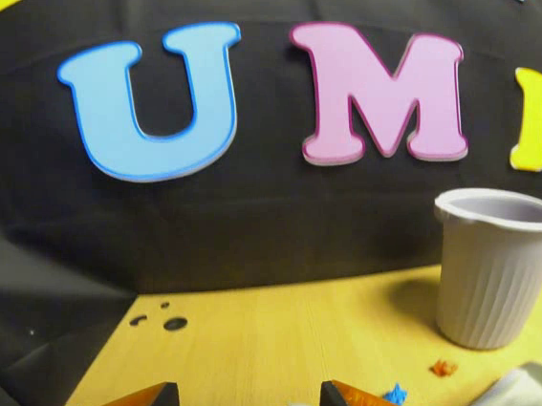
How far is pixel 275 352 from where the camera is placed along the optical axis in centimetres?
41.5

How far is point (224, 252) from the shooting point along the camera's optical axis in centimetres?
56.4

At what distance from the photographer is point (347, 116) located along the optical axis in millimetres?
492

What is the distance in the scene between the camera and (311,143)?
0.505 m

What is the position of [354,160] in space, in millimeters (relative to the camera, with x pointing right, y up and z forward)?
(145, 86, 518)

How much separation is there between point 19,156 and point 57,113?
0.446ft

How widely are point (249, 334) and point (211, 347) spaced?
68 millimetres

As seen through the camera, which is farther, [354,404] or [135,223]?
[135,223]

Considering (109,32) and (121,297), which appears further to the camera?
(121,297)

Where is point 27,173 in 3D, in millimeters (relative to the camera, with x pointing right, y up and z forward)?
(-474, 91, 464)

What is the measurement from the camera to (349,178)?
1.727 ft

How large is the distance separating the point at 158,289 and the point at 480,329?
1.997 ft

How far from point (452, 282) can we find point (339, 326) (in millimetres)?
208

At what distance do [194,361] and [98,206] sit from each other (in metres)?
0.356

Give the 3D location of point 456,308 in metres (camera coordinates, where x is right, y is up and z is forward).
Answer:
(0.295, -0.169, 0.387)

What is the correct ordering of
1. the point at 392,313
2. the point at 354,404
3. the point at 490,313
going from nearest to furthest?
the point at 354,404 → the point at 490,313 → the point at 392,313

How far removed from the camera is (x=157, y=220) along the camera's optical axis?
52.8 centimetres

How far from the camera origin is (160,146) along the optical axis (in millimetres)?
476

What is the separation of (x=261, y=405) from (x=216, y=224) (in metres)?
0.353

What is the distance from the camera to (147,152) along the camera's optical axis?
47.7cm

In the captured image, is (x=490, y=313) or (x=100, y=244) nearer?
(x=490, y=313)

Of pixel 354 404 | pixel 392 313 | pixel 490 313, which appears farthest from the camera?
pixel 392 313

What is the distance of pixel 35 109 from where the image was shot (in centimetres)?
42.8
